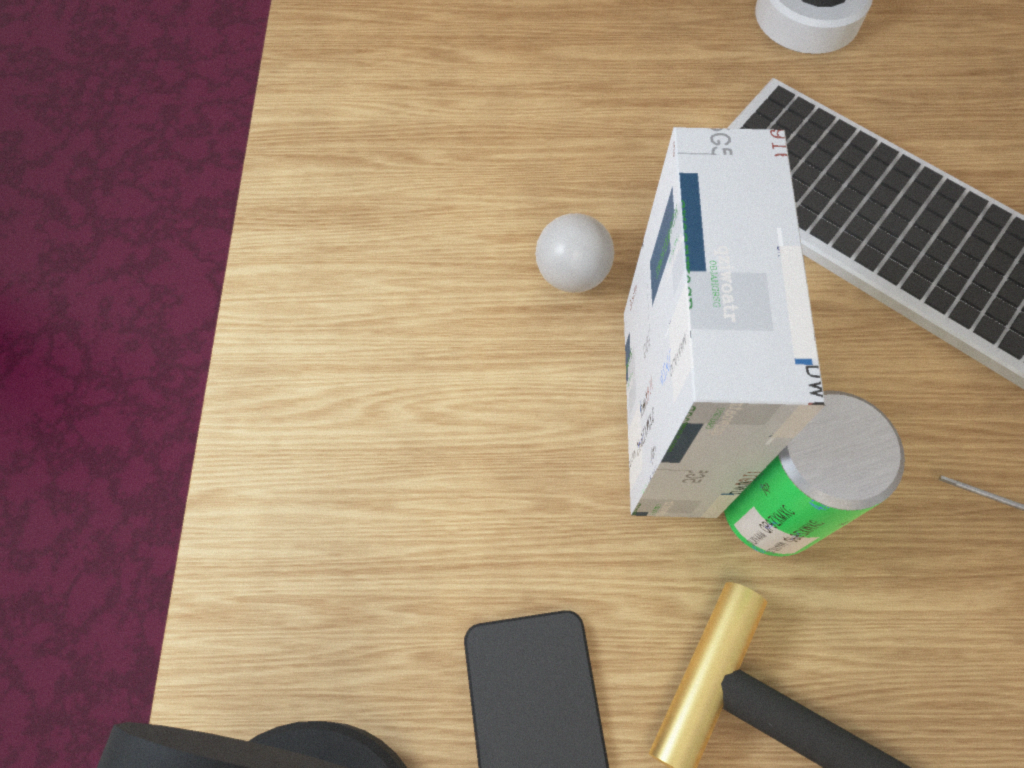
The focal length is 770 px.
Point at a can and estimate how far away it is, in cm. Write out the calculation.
Pixel: (820, 478)
Edge pixels: (781, 451), (859, 515)
Size in the image = √((859 - 781)² + (515 - 451)²) = 101 px
Real size ≈ 5.0 cm
Distance = focal length × real size / size in the image = 770 × 5.0 / 101 = 38.1 cm
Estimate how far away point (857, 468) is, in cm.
39.4
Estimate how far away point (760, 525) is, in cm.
45.9
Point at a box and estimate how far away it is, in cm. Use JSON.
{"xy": [717, 325], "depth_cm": 34.6}
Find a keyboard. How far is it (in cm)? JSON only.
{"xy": [902, 229], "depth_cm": 58.1}
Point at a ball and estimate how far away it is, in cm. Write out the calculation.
Pixel: (575, 253)
Edge pixels: (575, 213), (575, 292)
Size in the image = 292 - 213 = 79 px
Real size ≈ 5.5 cm
Distance = focal length × real size / size in the image = 770 × 5.5 / 79 = 53.6 cm
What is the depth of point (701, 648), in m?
0.455
